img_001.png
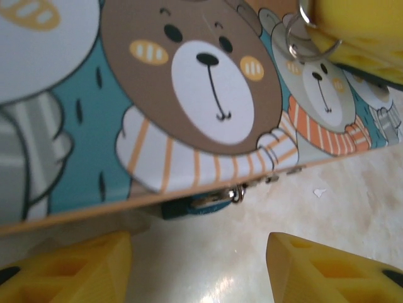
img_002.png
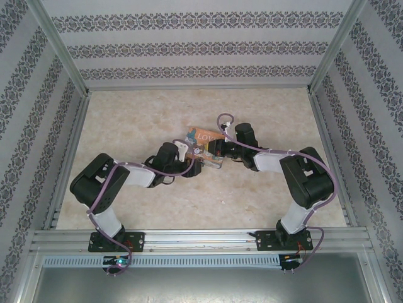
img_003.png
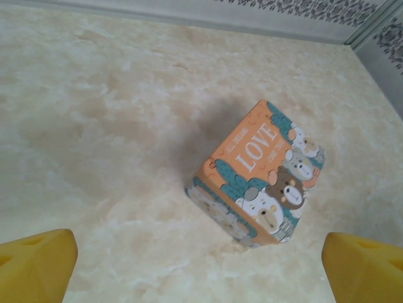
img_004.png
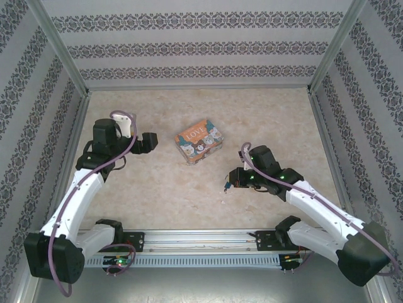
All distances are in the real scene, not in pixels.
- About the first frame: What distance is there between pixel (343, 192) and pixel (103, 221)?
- 189 millimetres
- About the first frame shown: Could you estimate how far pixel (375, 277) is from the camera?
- 61 millimetres
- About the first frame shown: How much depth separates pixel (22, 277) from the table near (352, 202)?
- 148 millimetres
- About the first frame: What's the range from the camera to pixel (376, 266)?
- 67 millimetres
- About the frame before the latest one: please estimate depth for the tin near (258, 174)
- 301 millimetres
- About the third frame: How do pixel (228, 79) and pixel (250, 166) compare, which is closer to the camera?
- Pixel (250, 166)
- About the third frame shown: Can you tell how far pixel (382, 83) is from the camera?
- 737 millimetres
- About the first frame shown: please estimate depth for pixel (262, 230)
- 147 millimetres
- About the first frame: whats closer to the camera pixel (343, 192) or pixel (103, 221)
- Pixel (103, 221)
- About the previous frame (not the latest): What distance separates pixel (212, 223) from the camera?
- 330 millimetres
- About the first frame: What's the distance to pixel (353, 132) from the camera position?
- 85 millimetres
